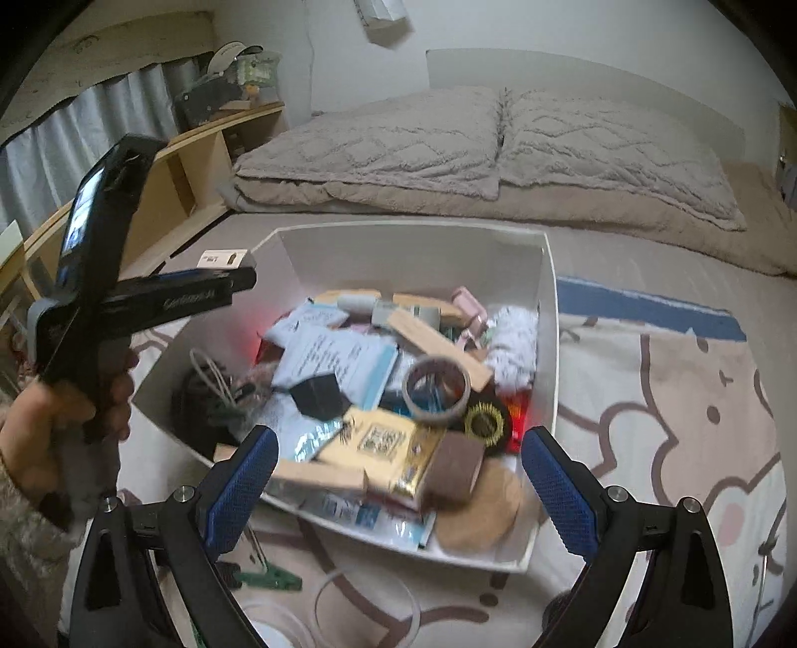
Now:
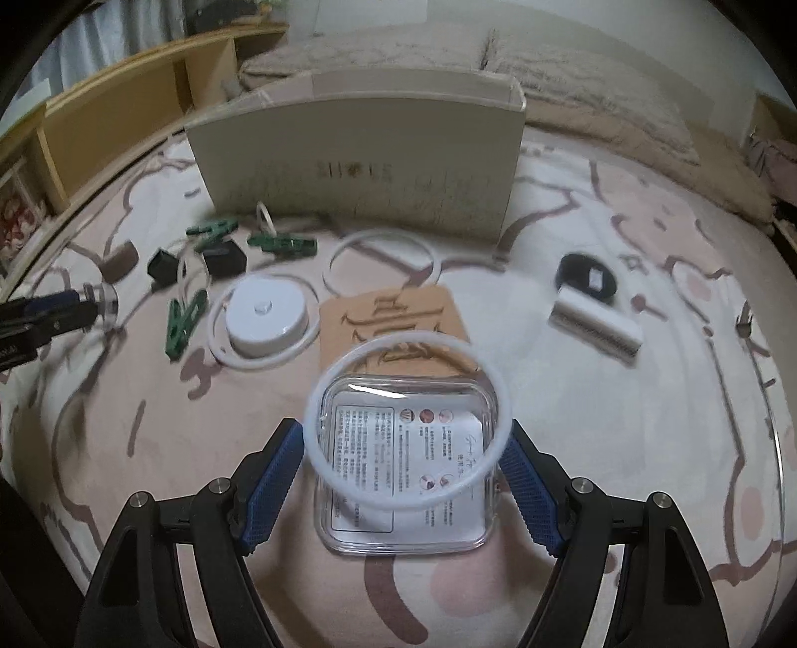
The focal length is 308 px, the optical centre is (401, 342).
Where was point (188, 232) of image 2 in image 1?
hidden
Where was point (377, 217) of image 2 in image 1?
[360, 541]
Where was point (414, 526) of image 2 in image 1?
out of view
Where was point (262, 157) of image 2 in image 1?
hidden
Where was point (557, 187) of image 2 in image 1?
[595, 416]
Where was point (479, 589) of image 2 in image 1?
out of view
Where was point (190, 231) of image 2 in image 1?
hidden
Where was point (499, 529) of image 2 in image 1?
out of view
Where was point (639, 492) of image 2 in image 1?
out of view
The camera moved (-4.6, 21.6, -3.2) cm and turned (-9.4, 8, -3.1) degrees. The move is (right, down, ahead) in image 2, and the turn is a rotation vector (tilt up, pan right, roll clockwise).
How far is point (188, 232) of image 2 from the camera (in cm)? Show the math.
Same point in image 1: hidden, so can't triangulate
Depth by eye ≈ 22.2 cm
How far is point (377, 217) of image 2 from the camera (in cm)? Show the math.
Same point in image 1: (360, 541)
Lens distortion: too large to triangulate
Depth by eye ≈ 23.9 cm
